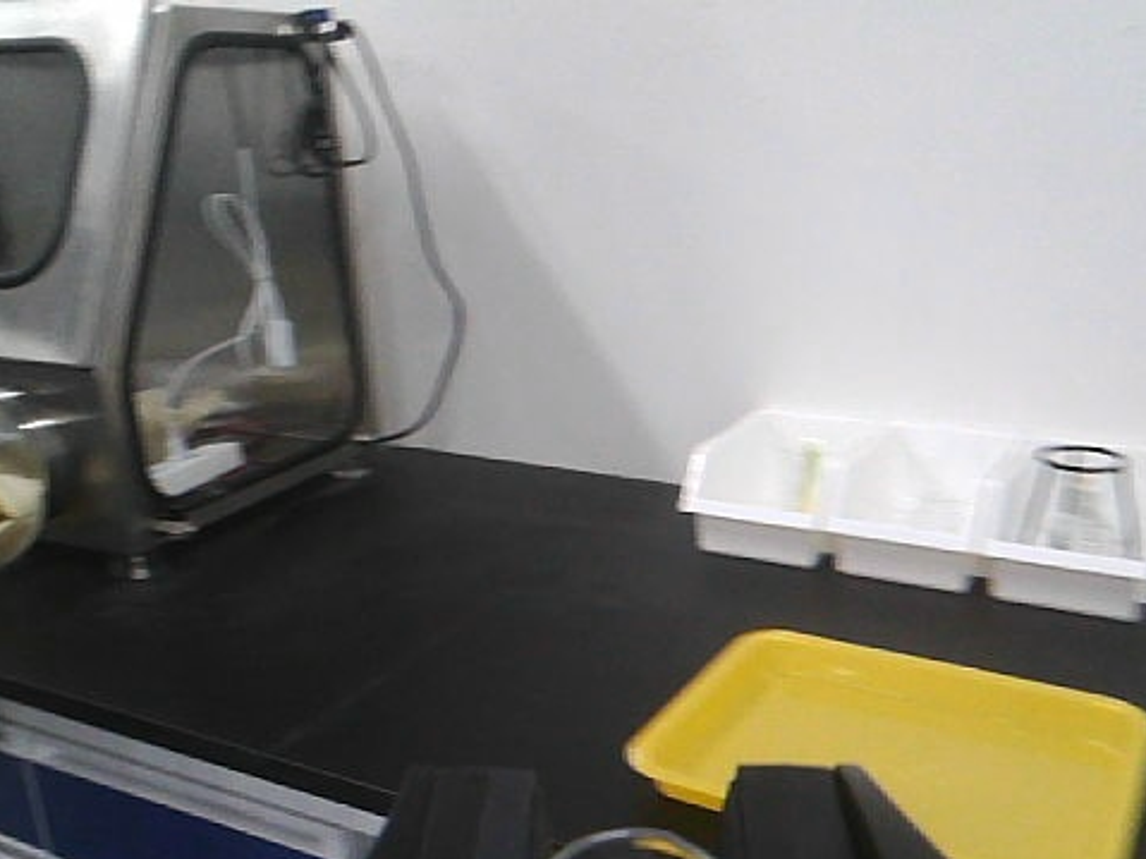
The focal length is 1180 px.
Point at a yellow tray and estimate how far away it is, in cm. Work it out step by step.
Pixel: (1025, 776)
Opposite edges: (668, 704), (1140, 818)
Span in the image = √((1140 − 668)² + (818 − 704)²) = 486 px
Physical span ≈ 34.4 cm
Distance = focal length × physical span / span in the image = 1180 × 34.4 / 486 = 83.5 cm
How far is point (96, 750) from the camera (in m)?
1.068
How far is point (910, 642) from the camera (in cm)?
109.4
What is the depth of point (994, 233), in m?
1.269
